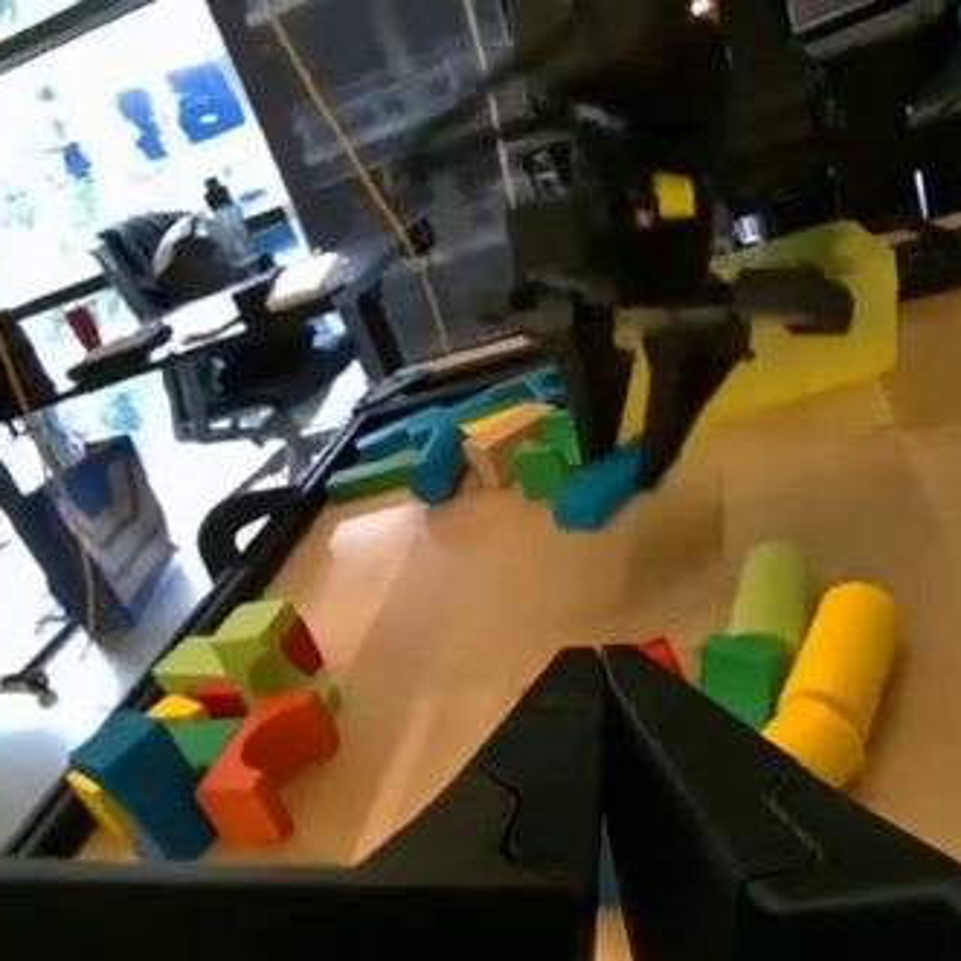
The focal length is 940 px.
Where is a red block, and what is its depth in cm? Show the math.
Location: (285, 738)
Opposite edges: (224, 837), (320, 702)
Apparent size = √((320 − 224)² + (837 − 702)²) = 166 px
True size ≈ 6.7 cm
Distance from the camera = focal length × true size / apparent size = 940 × 6.7 / 166 = 37.9 cm
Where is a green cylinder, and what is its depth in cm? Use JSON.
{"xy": [770, 614], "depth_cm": 34.8}
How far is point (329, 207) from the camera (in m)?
3.390
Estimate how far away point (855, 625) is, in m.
0.326
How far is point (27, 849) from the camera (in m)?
0.395
